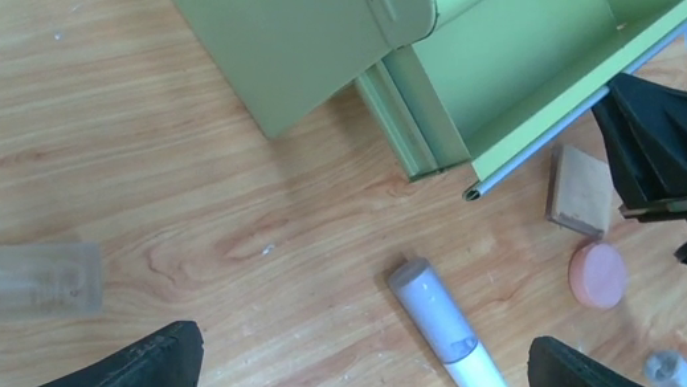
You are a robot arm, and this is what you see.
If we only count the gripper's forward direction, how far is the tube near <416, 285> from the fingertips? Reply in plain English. 6.0 inches in the pointing direction.
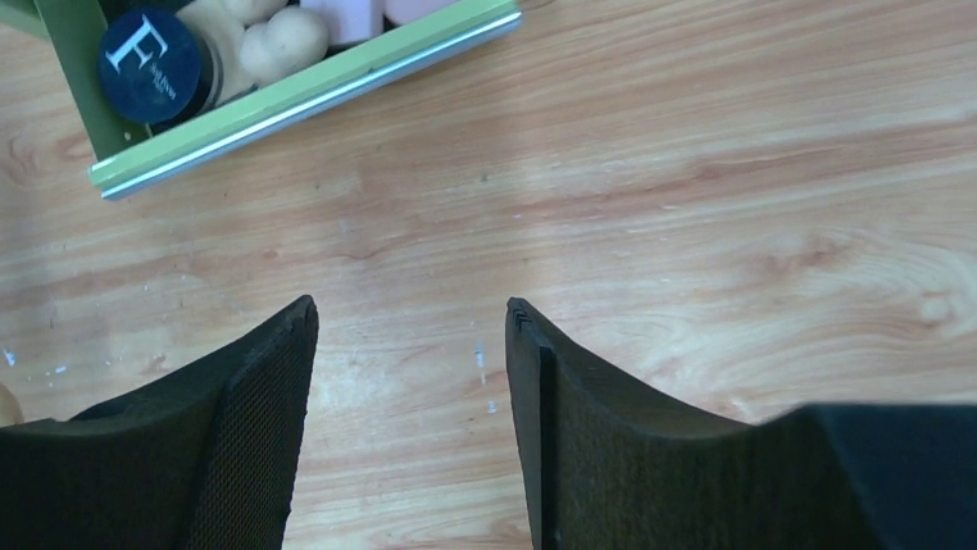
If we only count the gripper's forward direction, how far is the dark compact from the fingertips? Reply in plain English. 7.4 inches in the pointing direction.
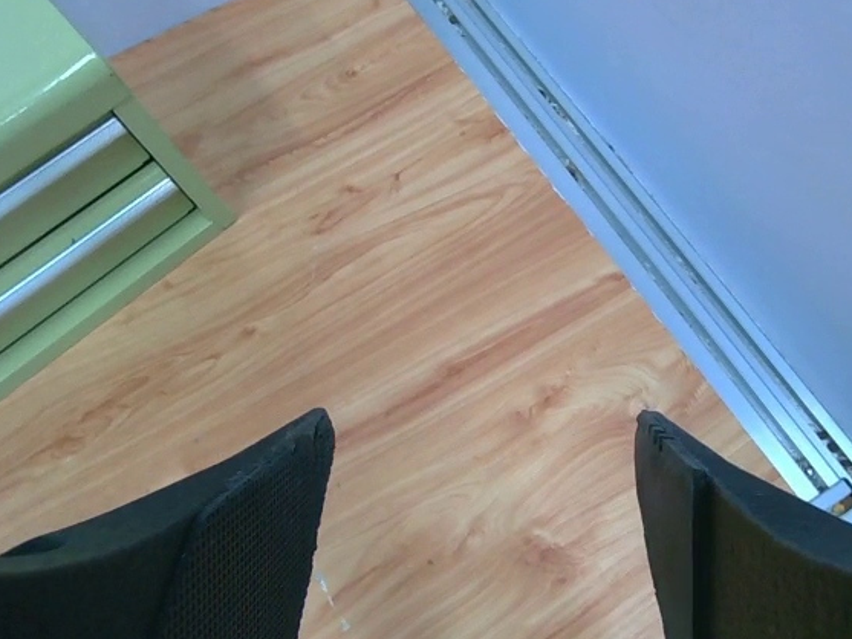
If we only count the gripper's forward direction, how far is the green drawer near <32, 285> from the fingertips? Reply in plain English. 9.0 inches in the pointing direction.
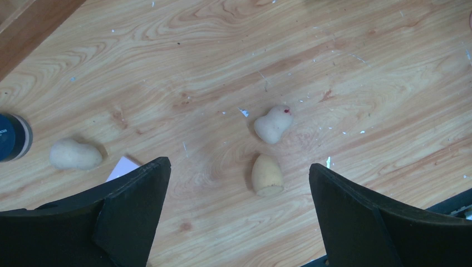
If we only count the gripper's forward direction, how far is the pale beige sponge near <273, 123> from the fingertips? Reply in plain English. 4.7 inches in the pointing direction.
